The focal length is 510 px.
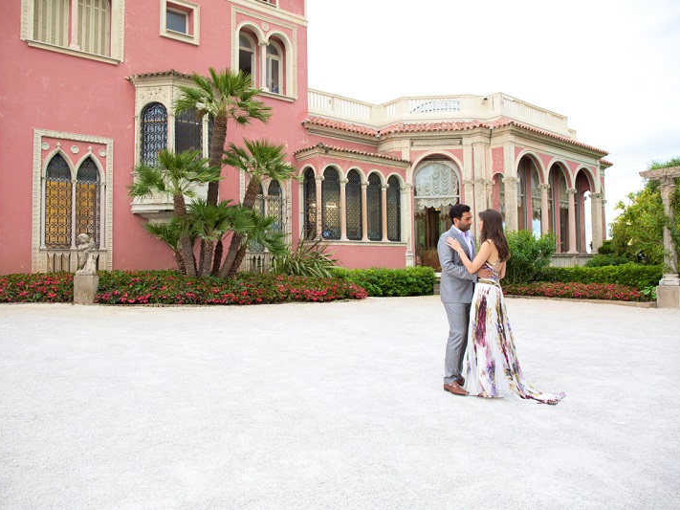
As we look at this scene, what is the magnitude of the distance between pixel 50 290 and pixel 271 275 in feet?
18.4

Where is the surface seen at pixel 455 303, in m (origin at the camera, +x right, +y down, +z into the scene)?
(1.08, 0.46, 4.80)

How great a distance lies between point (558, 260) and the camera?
912 inches

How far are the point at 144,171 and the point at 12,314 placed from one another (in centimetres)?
417

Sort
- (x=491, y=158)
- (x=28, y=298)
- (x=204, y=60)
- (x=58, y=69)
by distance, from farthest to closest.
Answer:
(x=491, y=158) → (x=204, y=60) → (x=58, y=69) → (x=28, y=298)

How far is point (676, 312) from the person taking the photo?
39.1 feet

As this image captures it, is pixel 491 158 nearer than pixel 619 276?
No

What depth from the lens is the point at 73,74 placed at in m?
14.9

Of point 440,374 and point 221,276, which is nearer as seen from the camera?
point 440,374

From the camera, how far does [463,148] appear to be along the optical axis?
2140 cm

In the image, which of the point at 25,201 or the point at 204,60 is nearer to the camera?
the point at 25,201

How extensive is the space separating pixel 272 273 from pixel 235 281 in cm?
257

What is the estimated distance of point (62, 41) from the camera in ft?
49.4

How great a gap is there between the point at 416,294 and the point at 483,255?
13.1 metres

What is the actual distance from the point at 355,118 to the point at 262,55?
474 centimetres

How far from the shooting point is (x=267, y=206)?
59.7 feet

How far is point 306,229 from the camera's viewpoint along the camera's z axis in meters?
18.6

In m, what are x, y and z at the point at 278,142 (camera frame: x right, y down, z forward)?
(-2.26, -4.15, 18.70)

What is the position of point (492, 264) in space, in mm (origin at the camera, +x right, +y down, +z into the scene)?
(1405, 88, 4755)

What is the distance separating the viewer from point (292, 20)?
64.2 feet

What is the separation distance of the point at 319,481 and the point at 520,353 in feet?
14.9

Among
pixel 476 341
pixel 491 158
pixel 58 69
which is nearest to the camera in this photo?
pixel 476 341

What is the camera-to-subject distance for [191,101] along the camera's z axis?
1233 centimetres
